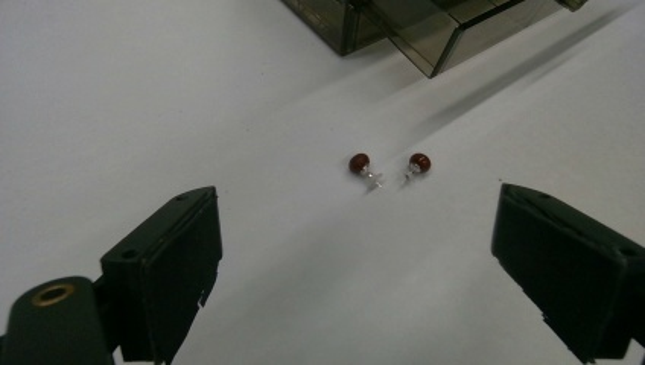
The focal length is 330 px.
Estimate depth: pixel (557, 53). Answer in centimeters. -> About 23.6 cm from the camera.
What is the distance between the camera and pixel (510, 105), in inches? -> 8.1 in or so.
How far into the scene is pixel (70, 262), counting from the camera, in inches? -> The camera is 5.6 in from pixel (70, 262).
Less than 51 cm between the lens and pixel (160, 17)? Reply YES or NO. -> YES
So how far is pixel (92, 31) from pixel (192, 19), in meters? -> Roughly 0.066 m.
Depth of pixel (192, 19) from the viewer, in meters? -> 0.232 m.
